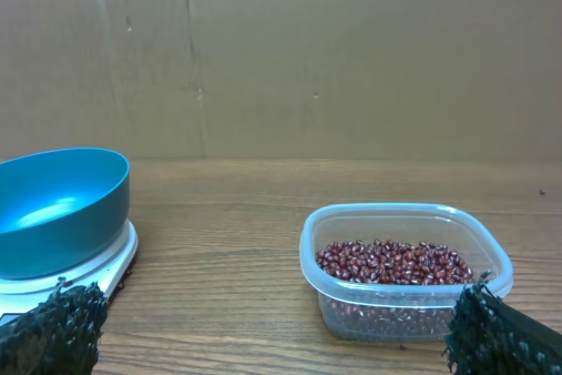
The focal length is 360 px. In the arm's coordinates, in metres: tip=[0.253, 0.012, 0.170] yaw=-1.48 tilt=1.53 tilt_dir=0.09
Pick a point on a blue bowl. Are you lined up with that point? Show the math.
Blue bowl: at (12, 241)
Spot straight below the gripper: below the image
Gap right in the image ≈ -0.210 m
Gap up in the image ≈ 0.151 m
Image right, in the arm's axes = (cos(yaw), sin(yaw)) = (cos(-1.48), sin(-1.48)) = (0.091, -0.996)
Image up, in the arm's axes = (-sin(yaw), cos(yaw)) = (0.996, 0.091)
Move = gap right * image right + gap up * image up = -0.210 * (0.091, -0.996) + 0.151 * (0.996, 0.091) = (0.131, 0.223) m
Goal = tip + move = (0.253, 0.012) + (0.131, 0.223) = (0.384, 0.235) m
Length of the move = sqrt(0.131^2 + 0.223^2) = 0.259 m
Lined up (within 0.02 m)? 0.259 >= 0.02, so no
